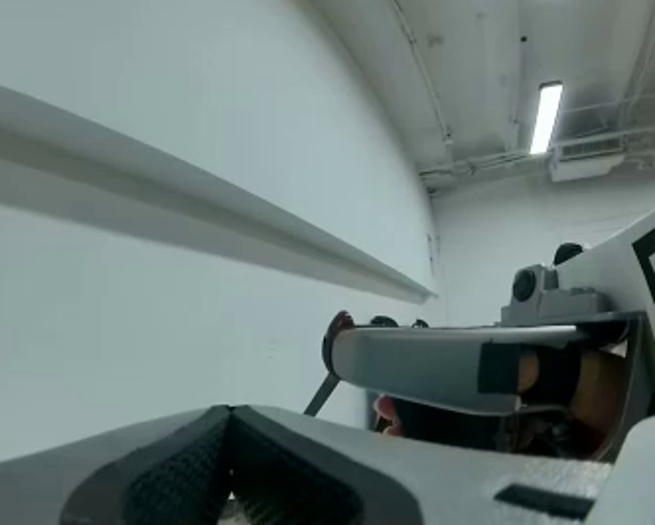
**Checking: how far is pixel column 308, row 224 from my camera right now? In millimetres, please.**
1137 millimetres

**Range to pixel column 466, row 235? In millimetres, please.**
4720 millimetres

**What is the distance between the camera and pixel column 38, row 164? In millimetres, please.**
409 millimetres

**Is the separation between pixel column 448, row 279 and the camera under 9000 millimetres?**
yes

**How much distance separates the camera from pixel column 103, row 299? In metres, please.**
0.528 metres

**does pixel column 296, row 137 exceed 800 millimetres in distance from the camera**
yes

